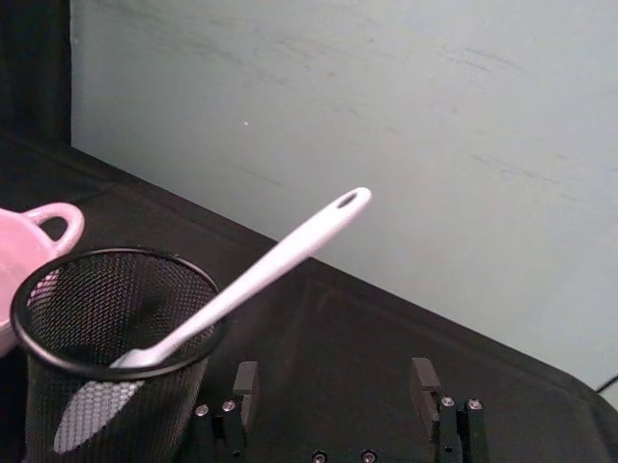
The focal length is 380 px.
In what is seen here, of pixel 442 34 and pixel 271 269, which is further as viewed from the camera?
pixel 442 34

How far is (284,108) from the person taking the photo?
27.90 inches

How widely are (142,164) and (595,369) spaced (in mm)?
1011

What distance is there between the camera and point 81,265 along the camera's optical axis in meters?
0.188

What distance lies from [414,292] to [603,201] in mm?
351

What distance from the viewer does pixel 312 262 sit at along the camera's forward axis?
446 millimetres

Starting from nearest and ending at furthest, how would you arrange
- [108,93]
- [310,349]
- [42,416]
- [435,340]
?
[42,416] → [310,349] → [435,340] → [108,93]

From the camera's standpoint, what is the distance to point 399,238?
0.733m

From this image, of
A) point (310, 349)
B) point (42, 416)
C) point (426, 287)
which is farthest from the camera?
point (426, 287)

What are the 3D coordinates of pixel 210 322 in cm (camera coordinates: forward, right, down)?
(17.4, -4.5, 4.2)

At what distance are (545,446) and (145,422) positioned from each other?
0.321 m

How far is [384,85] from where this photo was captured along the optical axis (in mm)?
643

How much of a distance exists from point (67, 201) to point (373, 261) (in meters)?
0.541

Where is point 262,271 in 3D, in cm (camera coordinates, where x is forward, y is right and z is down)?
(17.3, -2.1, 1.8)

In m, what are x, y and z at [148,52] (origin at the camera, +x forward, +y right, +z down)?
(0.750, -0.319, -0.357)

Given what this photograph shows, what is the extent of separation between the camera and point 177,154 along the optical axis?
2.673ft

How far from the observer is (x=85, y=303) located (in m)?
0.197

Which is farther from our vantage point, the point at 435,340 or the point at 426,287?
the point at 426,287

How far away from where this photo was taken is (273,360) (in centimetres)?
30.6

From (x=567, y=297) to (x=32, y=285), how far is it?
78.5 centimetres

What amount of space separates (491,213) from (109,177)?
0.603 m

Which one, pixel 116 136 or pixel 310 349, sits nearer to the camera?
pixel 310 349

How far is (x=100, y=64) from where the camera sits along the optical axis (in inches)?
31.13
